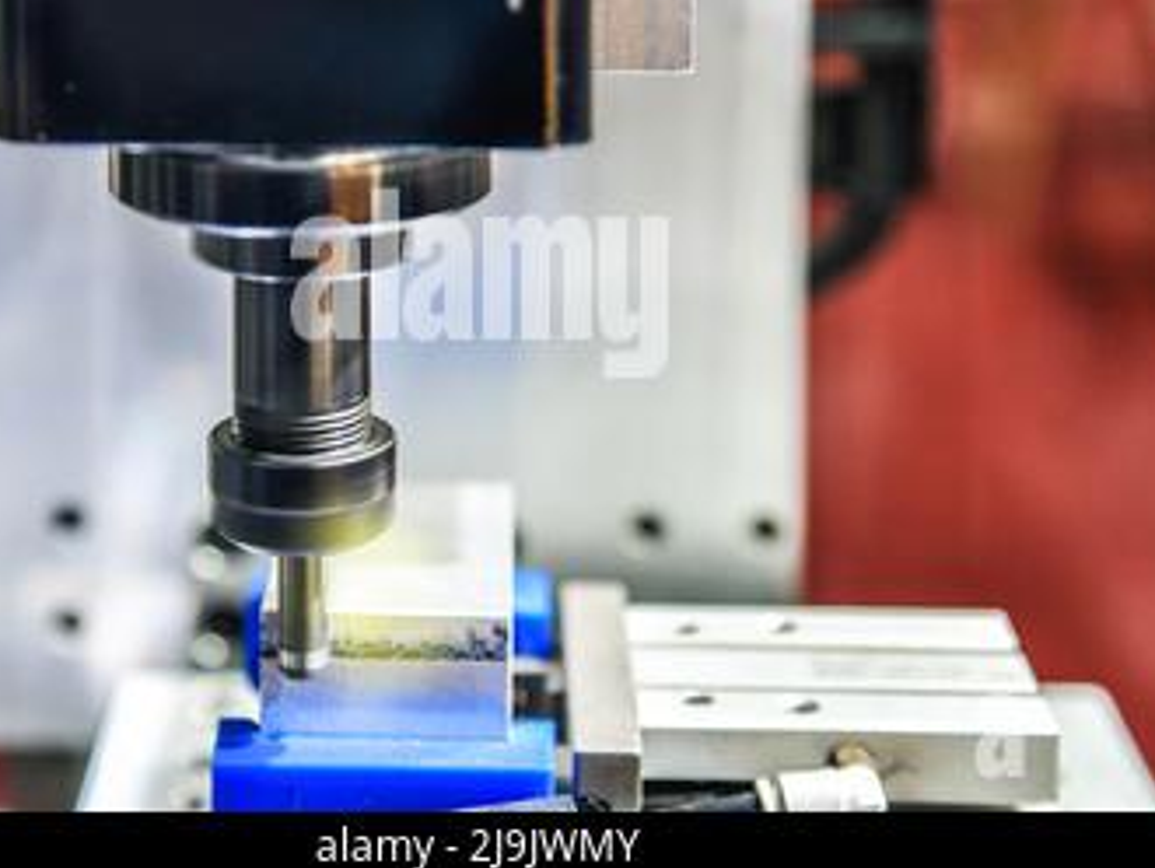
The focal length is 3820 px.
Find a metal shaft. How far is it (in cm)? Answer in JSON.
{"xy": [302, 425], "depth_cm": 53.3}
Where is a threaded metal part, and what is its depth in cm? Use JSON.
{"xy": [306, 432], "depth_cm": 53.4}
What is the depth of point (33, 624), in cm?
66.6
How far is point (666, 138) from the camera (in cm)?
64.9
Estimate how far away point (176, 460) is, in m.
0.659
